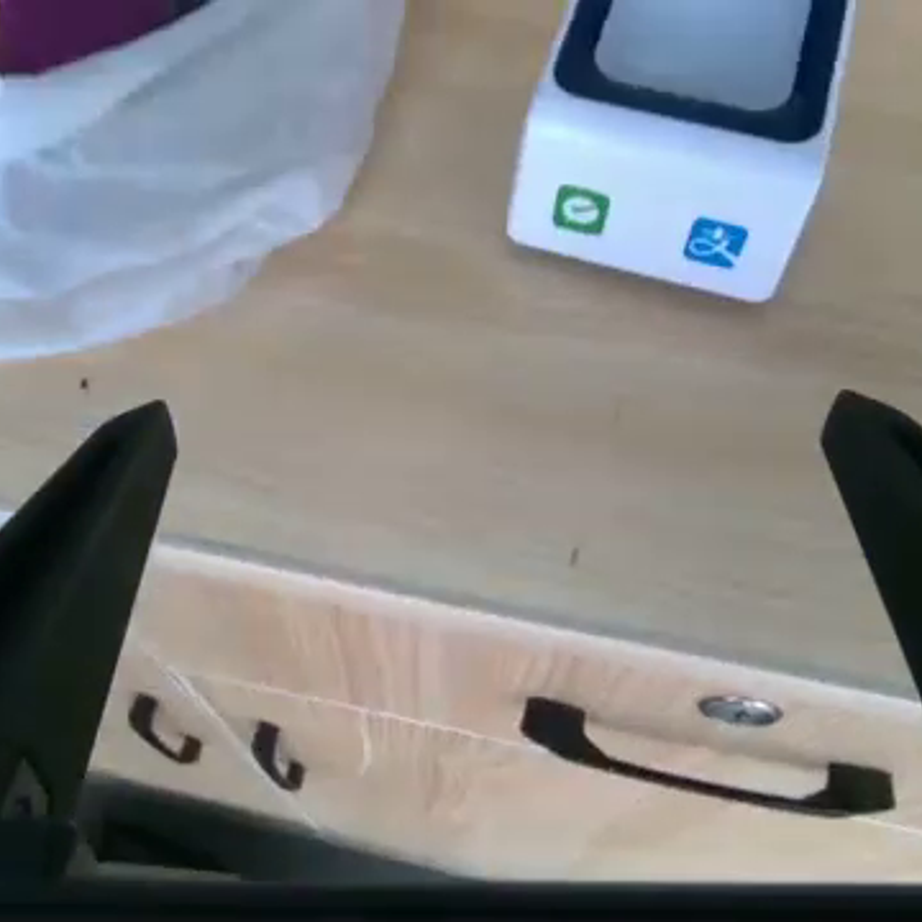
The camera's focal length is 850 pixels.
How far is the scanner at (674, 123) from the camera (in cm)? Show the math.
Physical size ≈ 9.4 cm
Endpoints: (537, 92), (829, 158)
Apparent size = √((829 − 537)² + (158 − 92)²) = 299 px
Distance = focal length × physical size ÷ apparent size = 850 × 9.4 ÷ 299 = 26.7 cm
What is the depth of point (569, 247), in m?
0.302
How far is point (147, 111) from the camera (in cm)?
24.0
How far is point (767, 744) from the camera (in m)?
0.314
